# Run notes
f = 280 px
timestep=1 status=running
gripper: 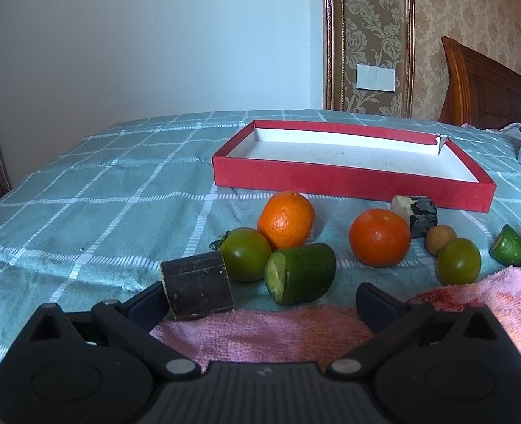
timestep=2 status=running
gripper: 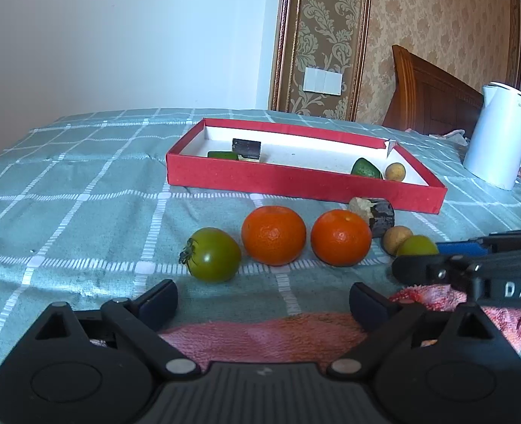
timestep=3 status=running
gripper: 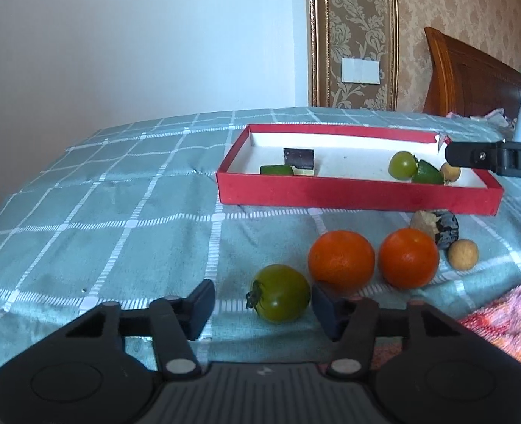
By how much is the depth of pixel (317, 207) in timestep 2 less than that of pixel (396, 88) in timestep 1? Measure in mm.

632 millimeters.

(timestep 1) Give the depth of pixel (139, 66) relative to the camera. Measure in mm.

759 millimeters.

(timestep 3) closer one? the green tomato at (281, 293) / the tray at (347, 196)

The green tomato.

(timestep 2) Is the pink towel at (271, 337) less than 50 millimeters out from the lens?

No.

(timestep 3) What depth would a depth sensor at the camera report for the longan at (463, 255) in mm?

168 millimeters.

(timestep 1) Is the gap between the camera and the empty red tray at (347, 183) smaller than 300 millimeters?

Yes.

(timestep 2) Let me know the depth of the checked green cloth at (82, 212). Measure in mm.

217 millimeters.

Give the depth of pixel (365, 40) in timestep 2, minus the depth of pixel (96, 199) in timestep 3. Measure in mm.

625 millimeters.

